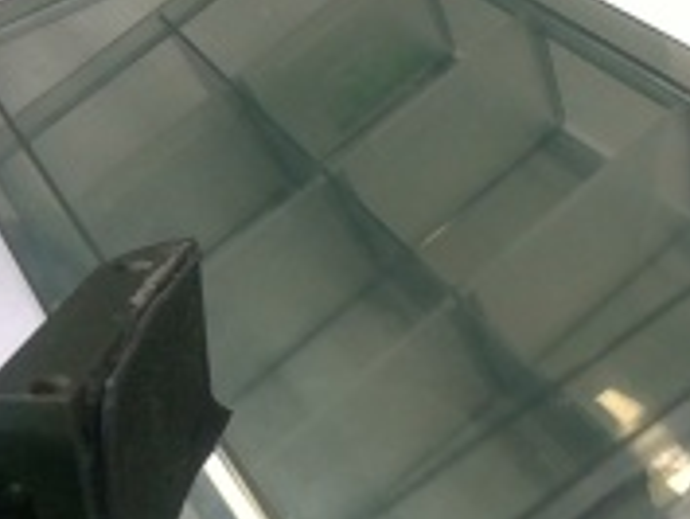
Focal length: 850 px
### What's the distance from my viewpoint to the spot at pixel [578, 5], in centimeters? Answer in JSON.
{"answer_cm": 19.8}

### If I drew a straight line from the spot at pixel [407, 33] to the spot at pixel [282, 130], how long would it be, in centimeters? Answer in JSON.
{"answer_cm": 4.6}

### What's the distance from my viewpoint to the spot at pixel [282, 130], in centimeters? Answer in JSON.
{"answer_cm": 23.8}

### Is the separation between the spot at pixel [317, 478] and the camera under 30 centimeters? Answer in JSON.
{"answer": true}

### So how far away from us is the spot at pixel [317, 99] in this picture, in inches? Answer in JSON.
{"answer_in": 9.5}

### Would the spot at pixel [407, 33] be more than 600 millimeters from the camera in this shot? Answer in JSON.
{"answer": false}

